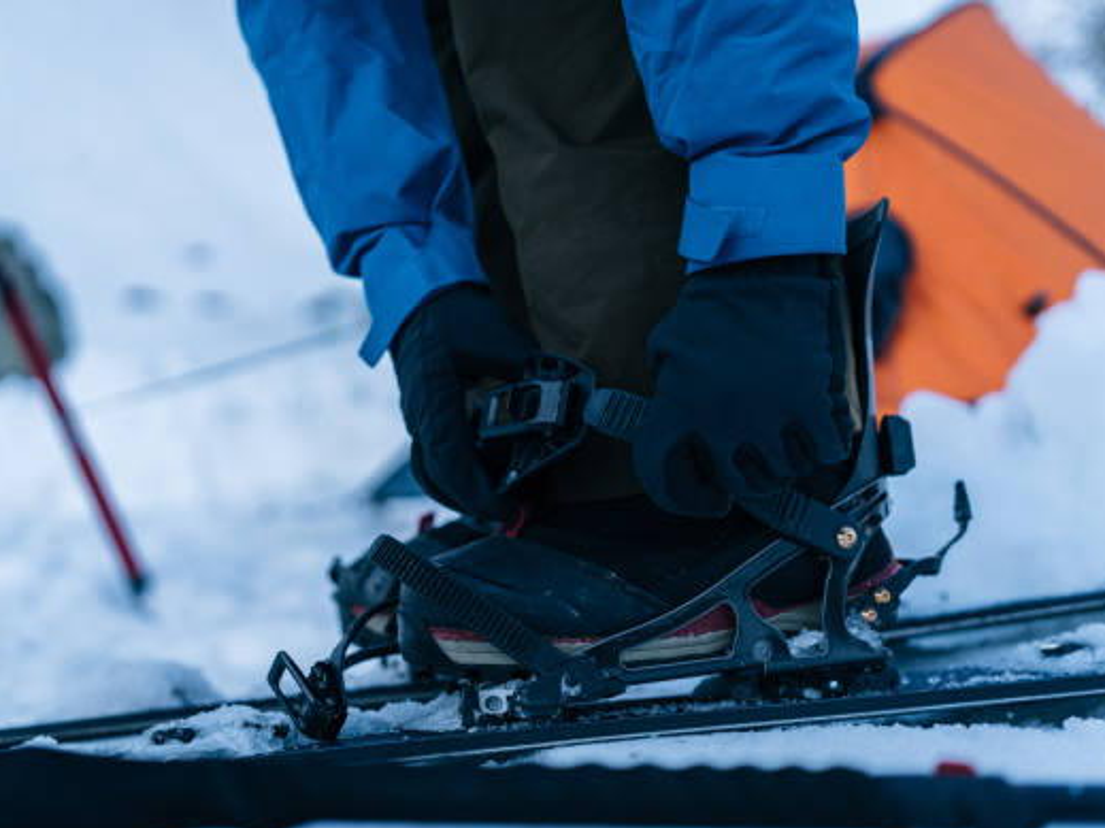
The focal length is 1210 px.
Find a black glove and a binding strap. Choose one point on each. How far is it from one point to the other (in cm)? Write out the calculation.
Black glove: at (746, 384), depth ≈ 64.0 cm
Binding strap: at (763, 509), depth ≈ 69.8 cm
Offset in the image plane ≈ 7.4 cm
Depth offset = 69.8 − 64.0 = 5.8 cm
Total distance = √(offset in the image plane² + depth offset²) = √(7.4² + 5.8²) = 9.4 cm
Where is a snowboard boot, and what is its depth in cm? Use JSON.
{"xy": [658, 554], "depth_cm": 72.4}
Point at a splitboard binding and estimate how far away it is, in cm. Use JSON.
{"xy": [614, 656], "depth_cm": 70.3}
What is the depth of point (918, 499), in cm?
106.1
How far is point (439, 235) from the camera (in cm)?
84.5
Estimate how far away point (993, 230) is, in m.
1.39
